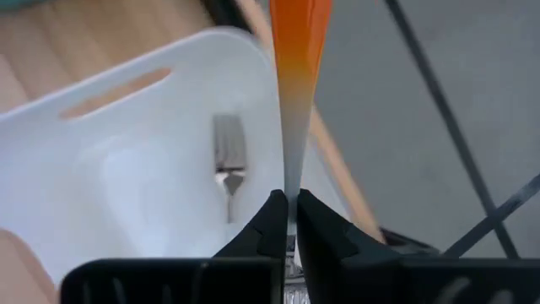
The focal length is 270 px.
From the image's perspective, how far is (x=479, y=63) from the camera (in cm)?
135.4

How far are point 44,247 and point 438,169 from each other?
1439 millimetres

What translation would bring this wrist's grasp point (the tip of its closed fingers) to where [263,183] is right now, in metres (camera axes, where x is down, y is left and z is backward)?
(0.004, 0.013, -0.092)

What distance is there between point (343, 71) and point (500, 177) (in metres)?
0.992

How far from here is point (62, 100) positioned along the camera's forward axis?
4.35 inches

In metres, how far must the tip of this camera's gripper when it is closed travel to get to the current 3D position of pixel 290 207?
0.010

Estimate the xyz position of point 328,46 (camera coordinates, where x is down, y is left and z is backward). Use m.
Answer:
(-0.449, -0.257, -1.146)

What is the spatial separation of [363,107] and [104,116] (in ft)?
3.727

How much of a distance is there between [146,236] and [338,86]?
1093mm

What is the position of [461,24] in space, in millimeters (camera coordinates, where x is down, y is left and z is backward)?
(-640, -963, -1336)

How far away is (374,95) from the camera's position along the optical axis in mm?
1193

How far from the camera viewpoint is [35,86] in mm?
174

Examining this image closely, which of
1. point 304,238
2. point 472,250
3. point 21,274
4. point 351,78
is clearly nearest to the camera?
point 304,238

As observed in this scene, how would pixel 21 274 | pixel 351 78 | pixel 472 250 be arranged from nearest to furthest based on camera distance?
pixel 21 274 < pixel 351 78 < pixel 472 250

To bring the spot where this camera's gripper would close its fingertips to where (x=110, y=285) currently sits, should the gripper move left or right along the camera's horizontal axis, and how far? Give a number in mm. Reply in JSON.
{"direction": "left", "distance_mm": 31}

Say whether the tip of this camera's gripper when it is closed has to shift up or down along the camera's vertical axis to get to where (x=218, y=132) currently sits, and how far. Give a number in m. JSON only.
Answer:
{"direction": "up", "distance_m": 0.033}

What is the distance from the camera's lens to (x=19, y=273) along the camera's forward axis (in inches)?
6.61

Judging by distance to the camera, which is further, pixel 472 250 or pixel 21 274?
pixel 472 250

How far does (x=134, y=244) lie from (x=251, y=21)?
174 millimetres

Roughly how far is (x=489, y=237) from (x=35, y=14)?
1764 millimetres

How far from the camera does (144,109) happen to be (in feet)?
0.601

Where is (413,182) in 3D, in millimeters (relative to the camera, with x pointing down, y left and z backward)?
(132, -660, -1224)

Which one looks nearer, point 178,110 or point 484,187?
point 178,110

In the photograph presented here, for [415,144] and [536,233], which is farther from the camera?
[536,233]

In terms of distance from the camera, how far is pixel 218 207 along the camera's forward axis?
0.194m

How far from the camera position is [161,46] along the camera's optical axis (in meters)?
0.194

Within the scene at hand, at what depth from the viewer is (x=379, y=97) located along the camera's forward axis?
1198mm
